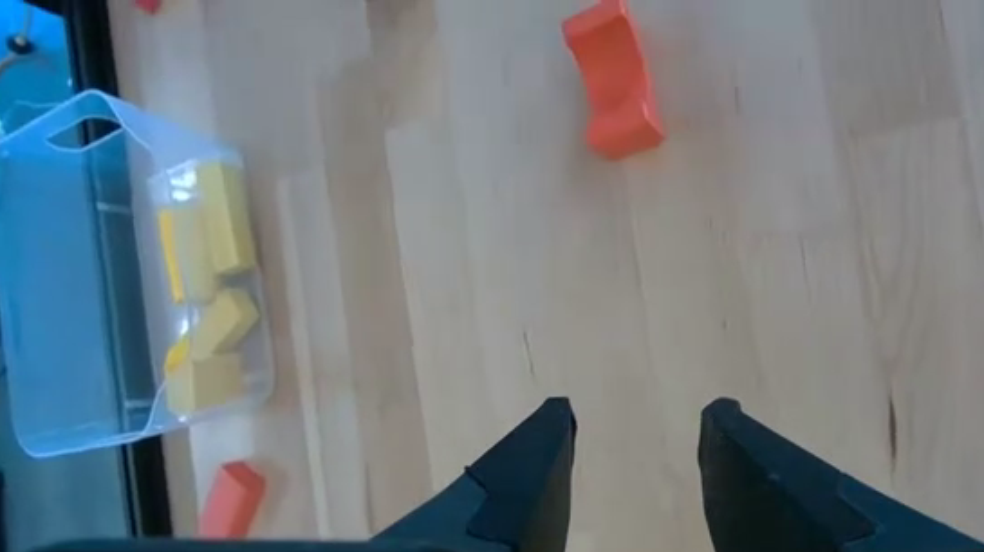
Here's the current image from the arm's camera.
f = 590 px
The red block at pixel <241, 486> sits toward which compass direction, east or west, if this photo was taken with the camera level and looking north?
West
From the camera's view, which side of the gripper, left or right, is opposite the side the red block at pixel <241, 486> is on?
Right
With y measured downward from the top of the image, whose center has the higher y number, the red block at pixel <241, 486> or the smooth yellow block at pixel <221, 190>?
The red block
